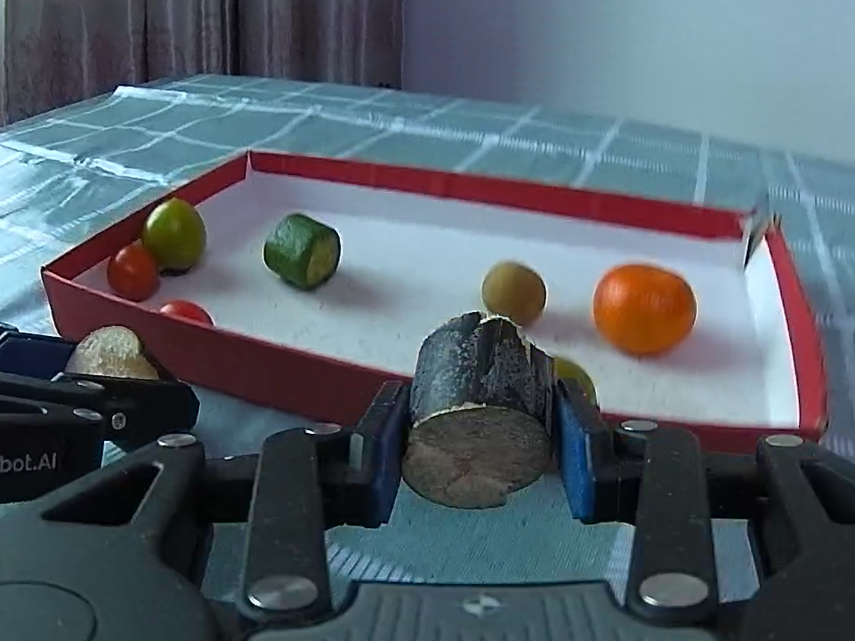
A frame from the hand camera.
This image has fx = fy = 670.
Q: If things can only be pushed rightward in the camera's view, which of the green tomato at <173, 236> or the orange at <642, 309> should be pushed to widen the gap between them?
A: The orange.
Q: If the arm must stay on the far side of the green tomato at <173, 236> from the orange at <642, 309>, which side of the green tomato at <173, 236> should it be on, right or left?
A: Left.
